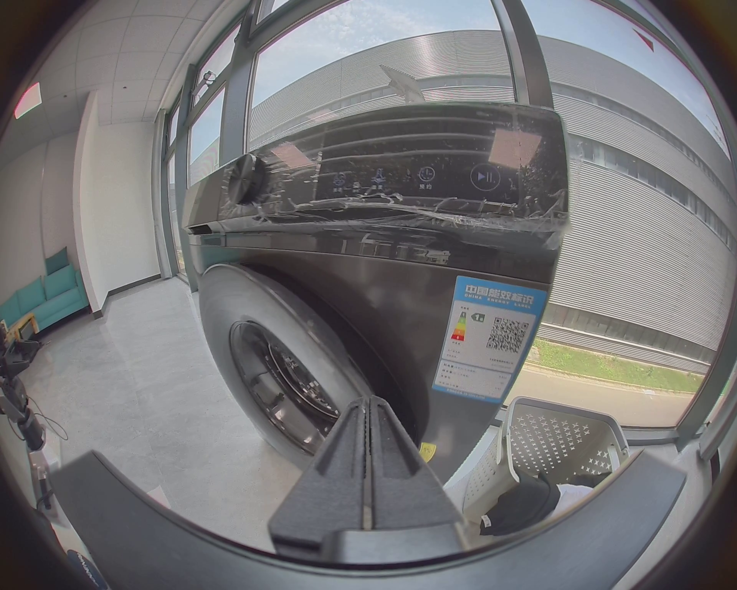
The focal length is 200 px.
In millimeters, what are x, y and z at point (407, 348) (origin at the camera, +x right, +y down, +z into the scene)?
(34, 47, 170)

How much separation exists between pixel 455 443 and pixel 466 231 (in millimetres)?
225

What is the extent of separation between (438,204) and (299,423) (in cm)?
49.9

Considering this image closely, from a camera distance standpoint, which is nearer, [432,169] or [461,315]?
[432,169]

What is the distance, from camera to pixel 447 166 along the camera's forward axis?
0.11m

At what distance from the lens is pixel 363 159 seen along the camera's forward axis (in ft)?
0.43

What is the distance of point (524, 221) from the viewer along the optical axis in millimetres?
96

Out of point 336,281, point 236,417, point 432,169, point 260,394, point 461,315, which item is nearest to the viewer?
point 432,169

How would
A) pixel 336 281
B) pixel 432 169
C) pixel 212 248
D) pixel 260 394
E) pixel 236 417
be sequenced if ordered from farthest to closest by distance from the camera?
1. pixel 236 417
2. pixel 260 394
3. pixel 212 248
4. pixel 336 281
5. pixel 432 169

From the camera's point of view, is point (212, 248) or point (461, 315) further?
point (212, 248)

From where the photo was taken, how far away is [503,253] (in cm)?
11.1

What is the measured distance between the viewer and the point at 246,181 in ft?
0.60

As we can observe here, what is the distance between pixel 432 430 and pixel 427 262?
0.609ft

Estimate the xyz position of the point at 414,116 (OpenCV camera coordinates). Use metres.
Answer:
(0.033, -0.127, 0.111)

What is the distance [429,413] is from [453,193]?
201mm

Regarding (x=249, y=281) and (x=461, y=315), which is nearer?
(x=461, y=315)

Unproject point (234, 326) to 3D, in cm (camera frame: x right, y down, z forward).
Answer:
(-22.3, 5.3, 29.3)

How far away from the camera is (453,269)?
13.0cm

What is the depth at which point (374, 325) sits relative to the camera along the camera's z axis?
0.18m

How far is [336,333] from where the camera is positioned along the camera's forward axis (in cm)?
17.2

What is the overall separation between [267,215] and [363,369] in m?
0.18

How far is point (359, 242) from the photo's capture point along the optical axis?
0.500 feet

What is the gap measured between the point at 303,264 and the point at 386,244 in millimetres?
89
